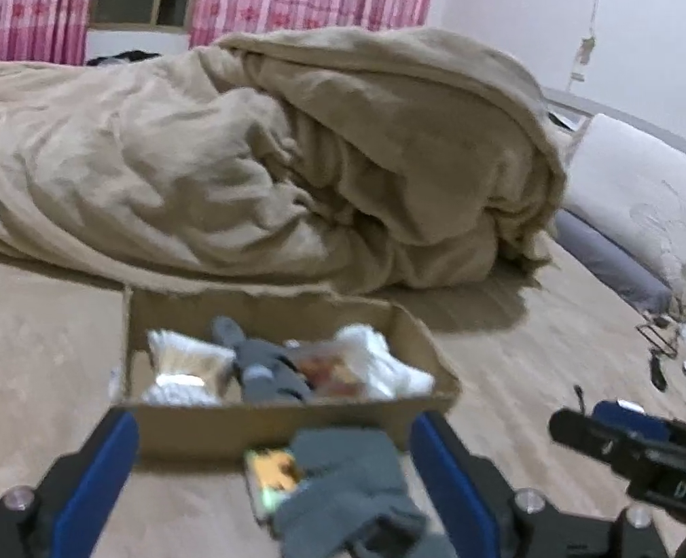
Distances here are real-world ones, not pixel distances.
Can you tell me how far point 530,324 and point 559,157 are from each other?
0.278 metres

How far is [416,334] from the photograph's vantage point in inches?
14.88

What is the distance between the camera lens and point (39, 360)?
0.899ft

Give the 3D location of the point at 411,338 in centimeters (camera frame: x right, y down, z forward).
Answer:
(6.4, 5.4, 38.3)

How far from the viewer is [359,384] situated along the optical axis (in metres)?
0.337

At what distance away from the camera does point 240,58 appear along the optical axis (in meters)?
0.502

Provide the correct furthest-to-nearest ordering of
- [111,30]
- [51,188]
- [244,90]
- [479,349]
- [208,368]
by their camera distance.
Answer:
1. [111,30]
2. [479,349]
3. [244,90]
4. [51,188]
5. [208,368]

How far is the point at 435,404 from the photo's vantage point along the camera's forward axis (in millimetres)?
302

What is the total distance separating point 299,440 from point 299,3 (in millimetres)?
2717

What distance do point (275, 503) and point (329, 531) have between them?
0.126ft

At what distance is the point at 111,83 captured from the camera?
1.768 ft

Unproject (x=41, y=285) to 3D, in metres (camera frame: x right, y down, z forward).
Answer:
(-0.315, 0.002, 0.358)

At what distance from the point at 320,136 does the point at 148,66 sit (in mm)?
369

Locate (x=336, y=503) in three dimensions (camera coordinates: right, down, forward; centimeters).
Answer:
(0.0, 13.7, 23.1)

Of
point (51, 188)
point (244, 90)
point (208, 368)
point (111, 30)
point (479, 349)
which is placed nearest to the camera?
point (208, 368)

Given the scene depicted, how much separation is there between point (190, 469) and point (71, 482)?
0.666 ft

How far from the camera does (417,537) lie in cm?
24.2

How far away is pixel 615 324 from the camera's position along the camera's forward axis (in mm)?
762

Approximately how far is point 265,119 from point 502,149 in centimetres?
26.2

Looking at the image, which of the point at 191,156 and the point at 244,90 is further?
the point at 244,90

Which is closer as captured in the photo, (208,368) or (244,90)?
(208,368)

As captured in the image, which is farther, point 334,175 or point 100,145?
point 334,175

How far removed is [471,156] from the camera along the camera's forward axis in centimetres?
41.1
